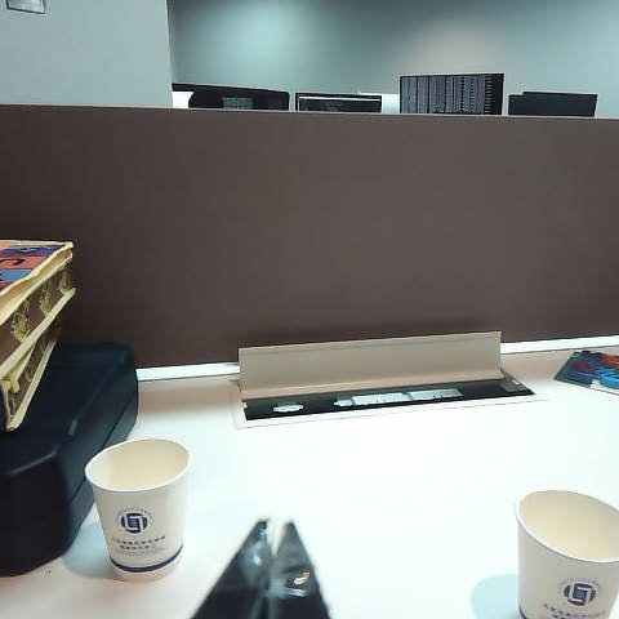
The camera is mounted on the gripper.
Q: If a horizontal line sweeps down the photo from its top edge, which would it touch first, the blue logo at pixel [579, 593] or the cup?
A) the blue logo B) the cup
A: B
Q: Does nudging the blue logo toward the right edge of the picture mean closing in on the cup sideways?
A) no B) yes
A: A
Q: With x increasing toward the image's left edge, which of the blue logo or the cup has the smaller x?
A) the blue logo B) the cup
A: A
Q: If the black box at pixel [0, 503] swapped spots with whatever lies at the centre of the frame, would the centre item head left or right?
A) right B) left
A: B
